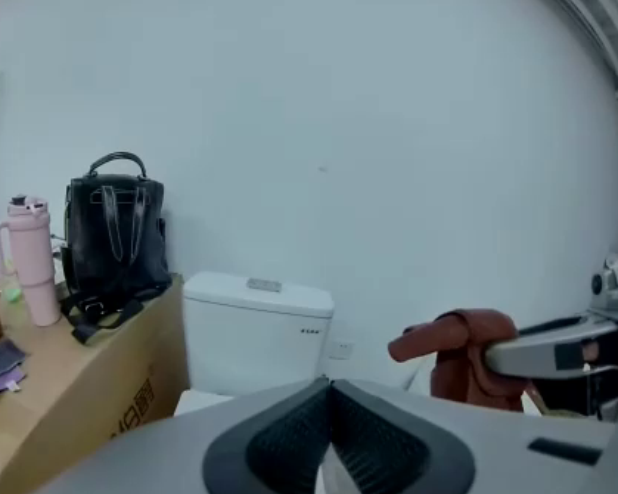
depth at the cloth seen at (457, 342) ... 14.1cm
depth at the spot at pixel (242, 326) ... 49.2cm
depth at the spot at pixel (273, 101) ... 60.3cm
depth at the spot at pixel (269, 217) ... 66.2cm
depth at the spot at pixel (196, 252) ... 66.8cm
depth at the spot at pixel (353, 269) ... 70.3cm
